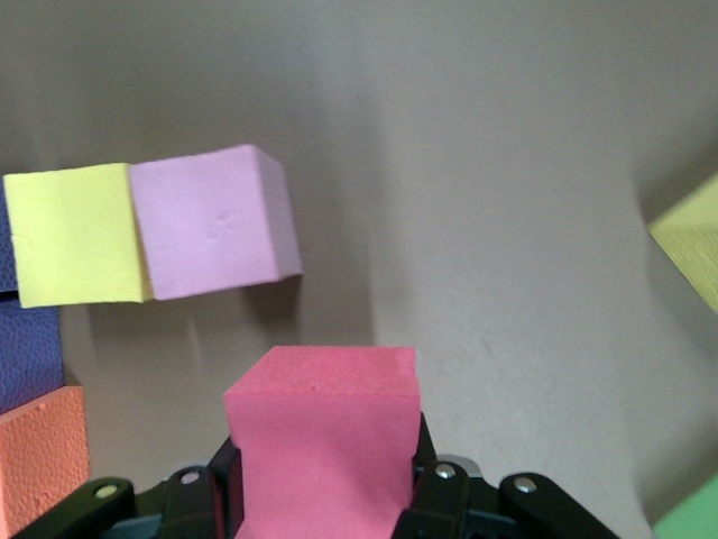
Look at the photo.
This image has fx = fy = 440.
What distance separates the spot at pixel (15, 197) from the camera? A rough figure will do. approx. 199 mm
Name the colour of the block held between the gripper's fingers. Pinkish red
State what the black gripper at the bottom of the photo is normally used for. Grasping and holding objects
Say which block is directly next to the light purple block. The yellow block is directly next to the light purple block.
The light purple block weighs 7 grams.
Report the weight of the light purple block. 7 grams
